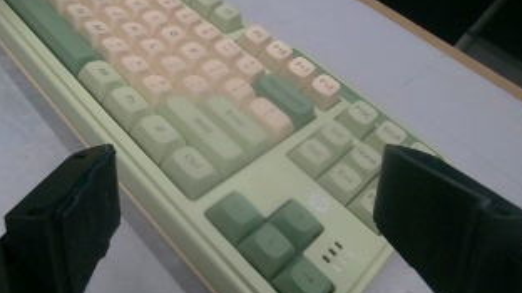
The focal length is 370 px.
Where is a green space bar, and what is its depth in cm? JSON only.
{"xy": [52, 29], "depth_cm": 20.0}
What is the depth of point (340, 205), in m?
0.172
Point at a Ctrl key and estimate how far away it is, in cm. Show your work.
Location: (188, 168)
Opposite edges: (173, 153), (208, 189)
Span in the image = √((208 − 173)² + (189 − 153)²) = 50 px
Actual span ≈ 2.2 cm
Distance from the camera = focal length × actual span / span in the image = 370 × 2.2 / 50 = 16.3 cm
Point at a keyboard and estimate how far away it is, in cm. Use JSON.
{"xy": [250, 139], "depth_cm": 17.8}
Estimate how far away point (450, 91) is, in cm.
33.9
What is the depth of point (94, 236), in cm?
8.2
